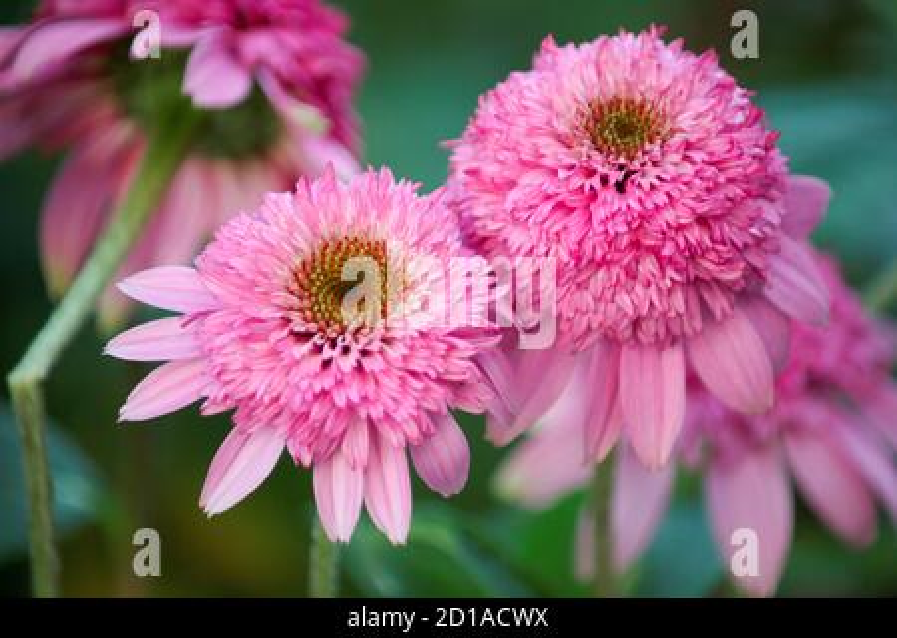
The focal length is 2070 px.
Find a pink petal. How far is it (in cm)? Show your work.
Pixel: (752, 511)
Edge pixels: (744, 451), (764, 595)
Size in pixels = √((764 - 744)² + (595 - 451)²) = 145 px
Actual size ≈ 3.3 cm
Depth = focal length × actual size / size in pixels = 2070 × 3.3 / 145 = 47.1 cm
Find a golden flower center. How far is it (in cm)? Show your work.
Pixel: (343, 284)
Edge pixels: (303, 319), (385, 244)
Size in pixels = √((385 - 303)² + (319 - 244)²) = 111 px
Actual size ≈ 2.0 cm
Depth = focal length × actual size / size in pixels = 2070 × 2.0 / 111 = 37.3 cm
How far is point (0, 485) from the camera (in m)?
0.501
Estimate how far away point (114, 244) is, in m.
0.427
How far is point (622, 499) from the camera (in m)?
0.479
